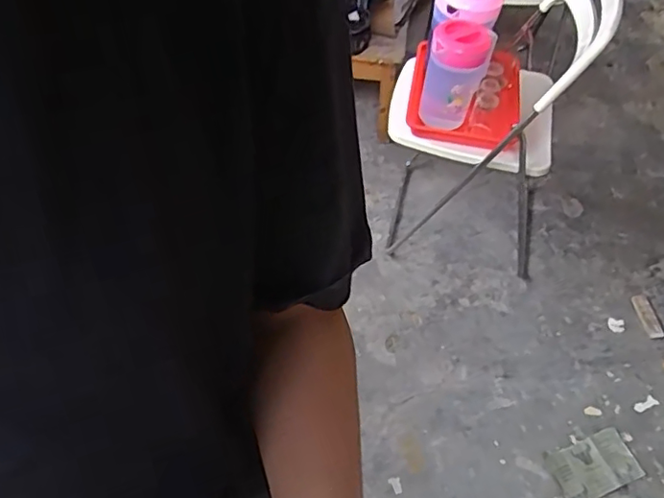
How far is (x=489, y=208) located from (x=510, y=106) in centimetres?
52.2

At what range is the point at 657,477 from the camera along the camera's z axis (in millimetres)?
1369

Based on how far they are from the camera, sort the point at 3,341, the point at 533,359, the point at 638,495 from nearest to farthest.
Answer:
the point at 3,341 → the point at 638,495 → the point at 533,359

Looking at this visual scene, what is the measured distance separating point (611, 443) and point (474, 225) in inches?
30.92

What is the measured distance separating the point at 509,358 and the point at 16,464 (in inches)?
58.50

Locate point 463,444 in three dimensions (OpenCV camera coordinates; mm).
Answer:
(336, 498, 1402)

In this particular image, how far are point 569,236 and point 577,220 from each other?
77 millimetres

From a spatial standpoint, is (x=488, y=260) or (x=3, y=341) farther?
(x=488, y=260)

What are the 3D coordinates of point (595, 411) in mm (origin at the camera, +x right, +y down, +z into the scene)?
(698, 429, 1461)

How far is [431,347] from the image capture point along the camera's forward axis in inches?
61.39

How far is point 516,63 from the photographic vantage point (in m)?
1.539

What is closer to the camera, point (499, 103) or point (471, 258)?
point (499, 103)

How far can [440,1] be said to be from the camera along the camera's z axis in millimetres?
1368

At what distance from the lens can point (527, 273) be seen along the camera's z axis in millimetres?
1745

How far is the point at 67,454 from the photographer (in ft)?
0.811

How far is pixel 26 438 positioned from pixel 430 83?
1258mm

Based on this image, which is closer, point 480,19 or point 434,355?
point 480,19

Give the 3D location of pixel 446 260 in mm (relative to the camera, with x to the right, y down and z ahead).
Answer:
(359, 38, 1765)

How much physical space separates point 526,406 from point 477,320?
28.6 centimetres

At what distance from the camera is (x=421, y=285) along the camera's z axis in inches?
66.27

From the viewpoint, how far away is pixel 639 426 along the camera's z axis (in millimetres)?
1432

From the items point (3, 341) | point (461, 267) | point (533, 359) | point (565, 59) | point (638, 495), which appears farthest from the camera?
point (565, 59)

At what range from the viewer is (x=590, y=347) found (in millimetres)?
1589
